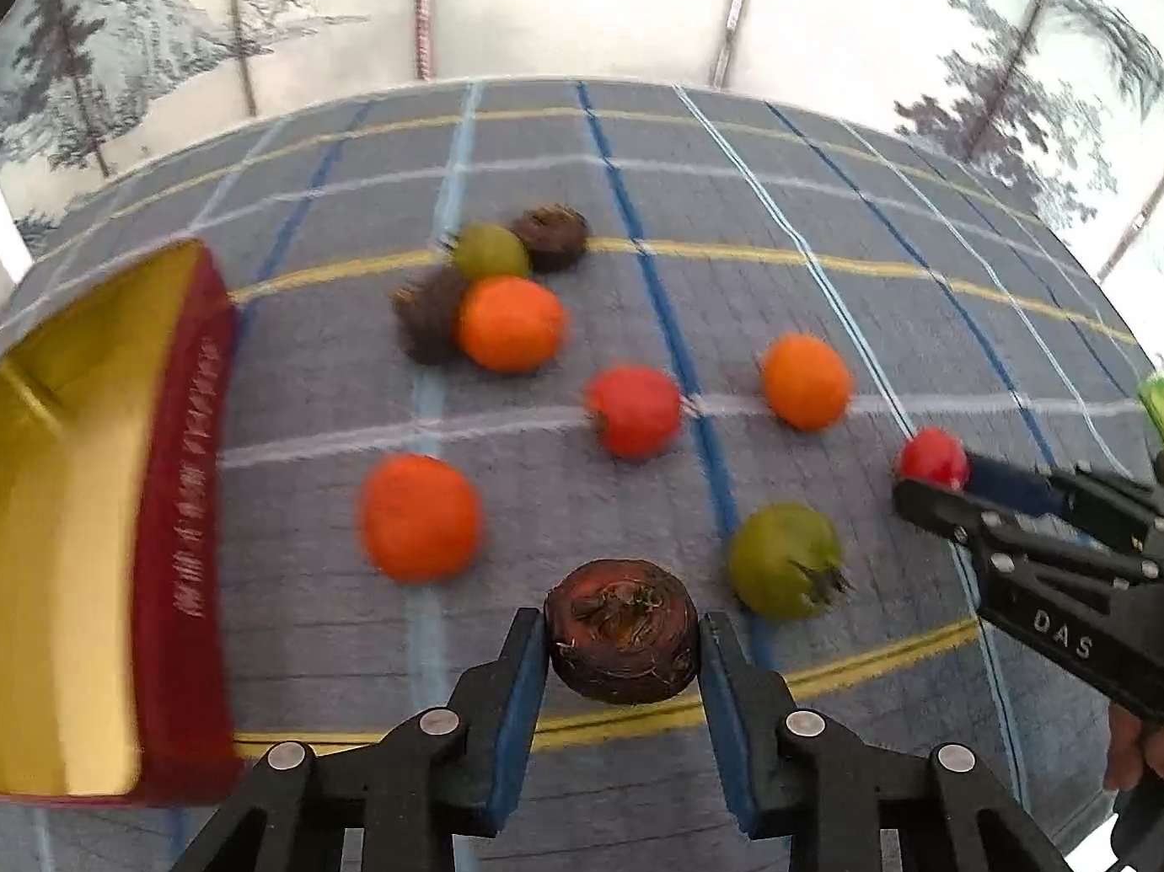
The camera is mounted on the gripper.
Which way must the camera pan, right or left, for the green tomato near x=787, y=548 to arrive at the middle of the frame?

right

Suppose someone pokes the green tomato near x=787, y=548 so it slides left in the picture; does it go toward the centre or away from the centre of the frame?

toward the centre

